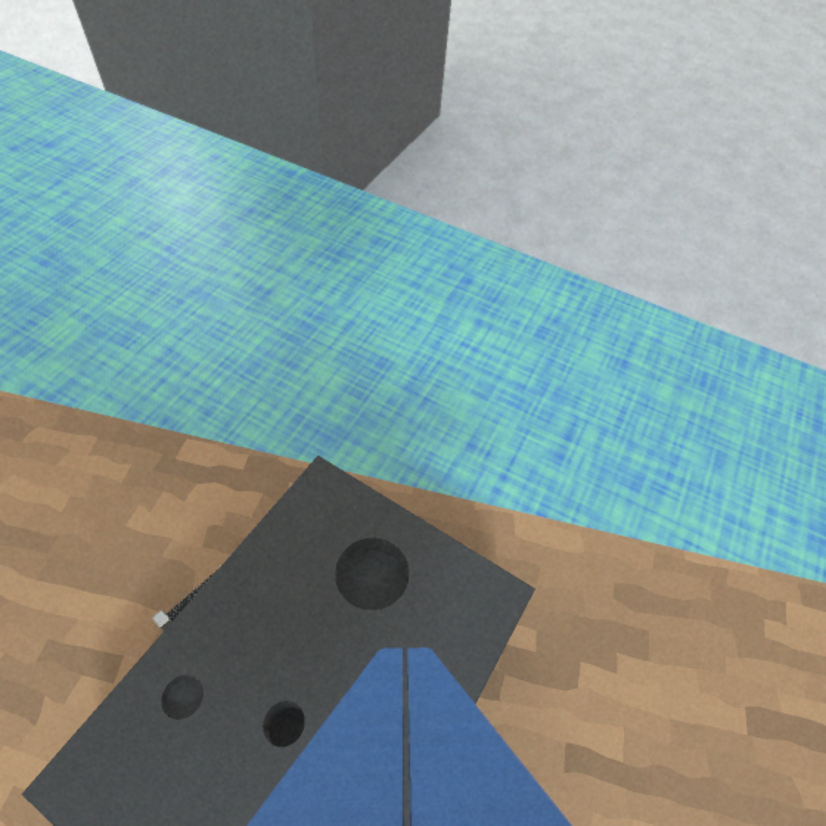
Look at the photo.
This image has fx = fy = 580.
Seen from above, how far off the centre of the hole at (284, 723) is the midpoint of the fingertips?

28 mm

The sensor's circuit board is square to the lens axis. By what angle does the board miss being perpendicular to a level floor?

55 degrees

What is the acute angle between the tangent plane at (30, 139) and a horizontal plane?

0 degrees

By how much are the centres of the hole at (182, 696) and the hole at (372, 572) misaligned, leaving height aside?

59 mm

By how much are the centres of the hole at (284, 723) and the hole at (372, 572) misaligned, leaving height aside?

46 mm

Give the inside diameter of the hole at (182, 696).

11 mm

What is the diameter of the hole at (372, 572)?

22 mm

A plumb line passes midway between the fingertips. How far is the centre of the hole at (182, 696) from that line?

55 mm

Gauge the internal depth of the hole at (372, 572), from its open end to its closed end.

10 mm

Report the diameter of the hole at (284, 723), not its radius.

11 mm

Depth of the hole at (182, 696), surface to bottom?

4 mm

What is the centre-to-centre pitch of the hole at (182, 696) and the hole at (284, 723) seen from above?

28 mm

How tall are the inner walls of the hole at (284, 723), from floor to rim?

11 mm

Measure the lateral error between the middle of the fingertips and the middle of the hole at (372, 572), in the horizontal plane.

40 mm

